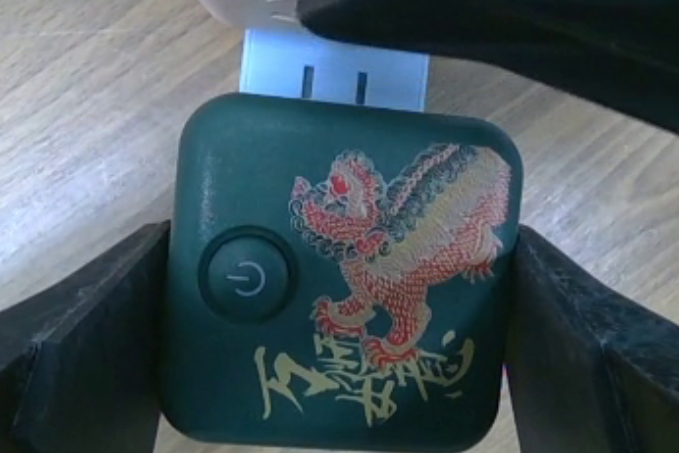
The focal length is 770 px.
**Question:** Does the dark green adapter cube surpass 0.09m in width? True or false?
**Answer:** false

